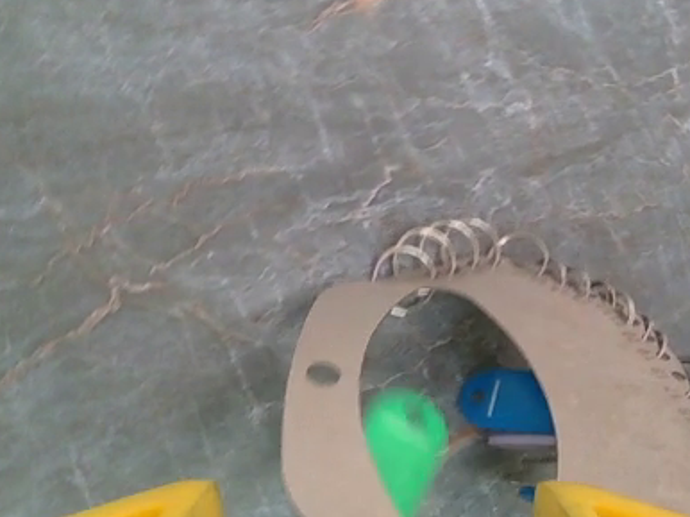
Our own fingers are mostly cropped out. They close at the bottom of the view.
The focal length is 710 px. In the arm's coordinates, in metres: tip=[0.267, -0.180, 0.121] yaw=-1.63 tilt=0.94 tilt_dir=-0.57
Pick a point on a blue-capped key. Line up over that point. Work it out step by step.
Blue-capped key: pixel (503, 399)
Spot straight below the gripper: (142, 507)
Gap right in the image ≈ 0.109 m
Gap up in the image ≈ 0.033 m
Image right, in the arm's axes = (cos(yaw), sin(yaw)) = (cos(-1.63), sin(-1.63)) = (-0.059, -0.998)
Image up, in the arm's axes = (-sin(yaw), cos(yaw)) = (0.998, -0.059)
Move = gap right · image right + gap up · image up = 0.109 · (-0.059, -0.998) + 0.033 · (0.998, -0.059) = (0.027, -0.111) m
Goal = tip + move = (0.267, -0.180) + (0.027, -0.111) = (0.294, -0.291) m
Length of the move = √(0.027² + (-0.111)²) = 0.114 m
Lined up already (within 0.02 m)? 0.114 ≥ 0.02, so no
